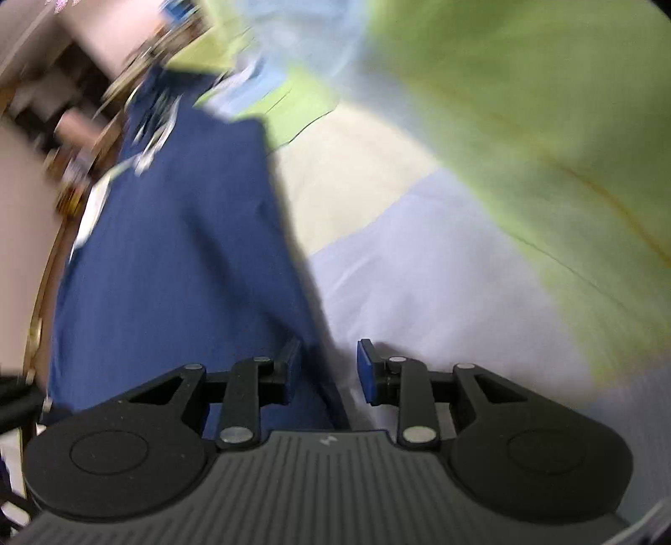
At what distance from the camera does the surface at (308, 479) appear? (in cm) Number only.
4.7
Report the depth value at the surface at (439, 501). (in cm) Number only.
4.1
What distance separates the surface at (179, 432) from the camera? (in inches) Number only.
2.2
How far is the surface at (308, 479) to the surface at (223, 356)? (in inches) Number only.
5.1
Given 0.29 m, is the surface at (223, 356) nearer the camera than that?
Yes
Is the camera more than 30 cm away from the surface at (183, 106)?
Yes
